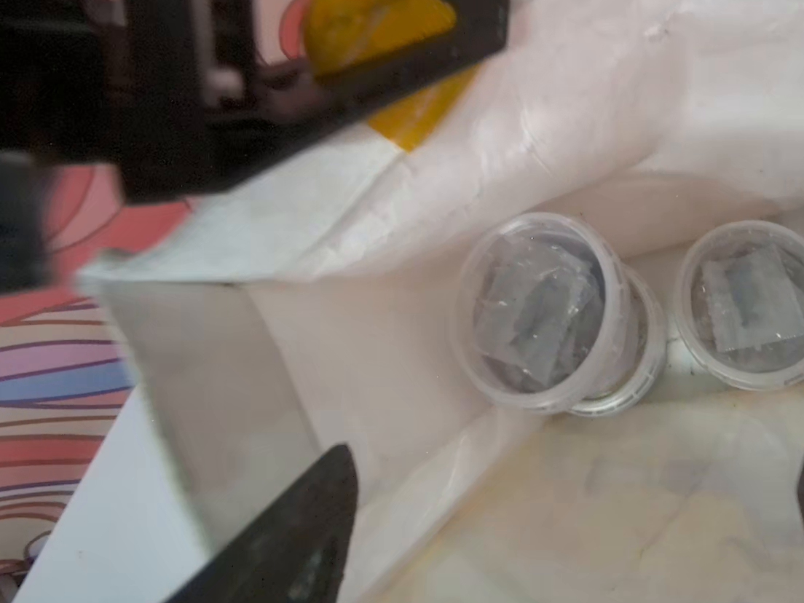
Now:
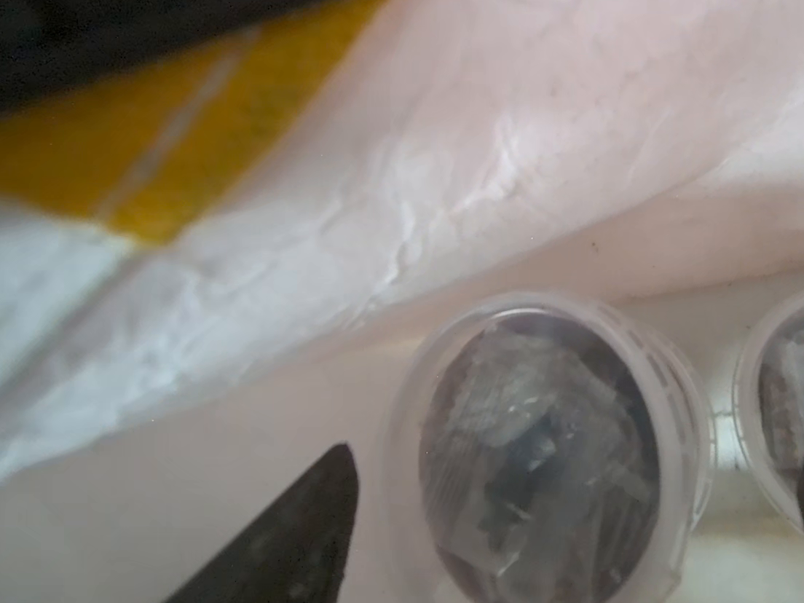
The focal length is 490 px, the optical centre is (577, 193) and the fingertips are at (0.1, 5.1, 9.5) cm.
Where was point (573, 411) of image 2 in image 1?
[561, 276]
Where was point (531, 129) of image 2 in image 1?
[537, 118]
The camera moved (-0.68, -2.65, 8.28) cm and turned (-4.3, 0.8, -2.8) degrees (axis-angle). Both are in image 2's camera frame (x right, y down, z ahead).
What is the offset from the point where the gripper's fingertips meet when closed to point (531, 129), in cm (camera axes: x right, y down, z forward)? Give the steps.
In image 1: (537, 118)
Lens distortion: small
With the camera's turn undone = (537, 118) rotated by (4.3, -0.8, 2.8) degrees = (534, 78)
Parallax in y = 78 - 129 = -51 px
Pixels from centre = 78 - 193 = -115 px
Depth = (focal length * move down - pixels from centre * move ahead) / parallax = (490 * (-2.65) - (-115) * 8.28) / (-51) = (-1298.5 - (-952.2)) / (-51) = -346.3 / (-51) = 6.8 cm
Right of the camera = (x - centre x) * depth / focal length = (531 - 577) * 6.8 / 490 = -0.6 cm
Down from the camera = (y - centre y) * depth / focal length = (129 - 193) * 6.8 / 490 = -0.9 cm
Offset = (right, down, depth) - fingertips = (-0.6, -0.9, 6.8) - (0.1, 5.1, 9.5) = (-0.7, -6.0, -2.7) cm
Between the fingers? no
